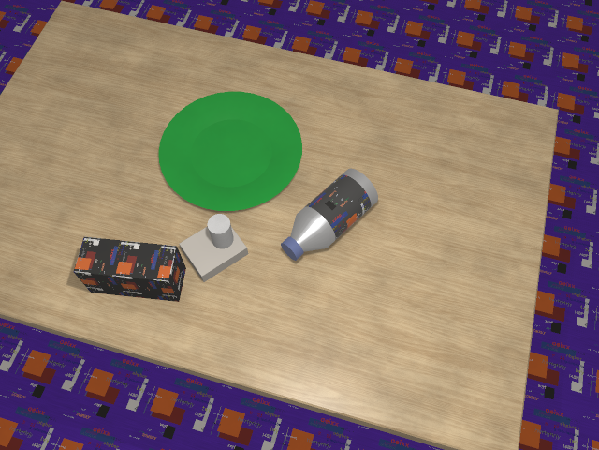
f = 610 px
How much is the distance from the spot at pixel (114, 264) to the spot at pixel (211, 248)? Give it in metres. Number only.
0.128

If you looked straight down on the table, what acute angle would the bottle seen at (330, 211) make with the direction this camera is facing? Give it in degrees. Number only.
45

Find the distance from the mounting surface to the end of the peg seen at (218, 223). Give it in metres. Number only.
0.045

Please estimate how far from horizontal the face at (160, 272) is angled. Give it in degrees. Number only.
0

